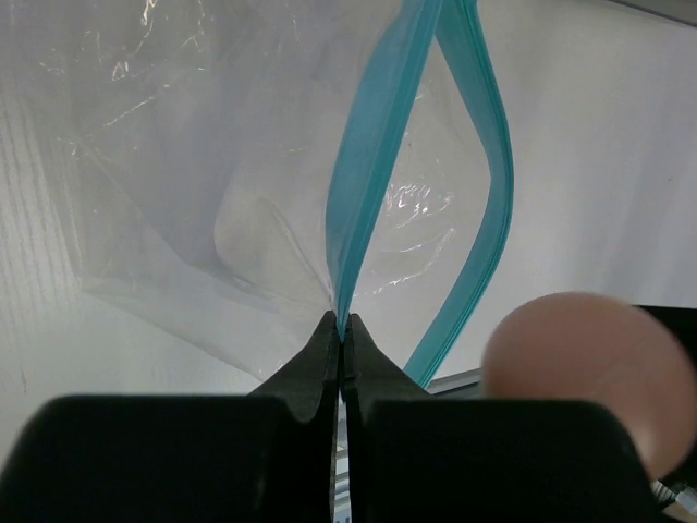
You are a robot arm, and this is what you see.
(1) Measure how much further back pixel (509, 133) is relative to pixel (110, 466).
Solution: ~29.1cm.
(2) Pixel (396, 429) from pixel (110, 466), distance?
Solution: ~2.1cm.
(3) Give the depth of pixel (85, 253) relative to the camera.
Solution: ~23.2cm.
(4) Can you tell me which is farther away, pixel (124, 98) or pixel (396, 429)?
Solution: Pixel (124, 98).
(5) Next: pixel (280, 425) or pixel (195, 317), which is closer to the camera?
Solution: Pixel (280, 425).
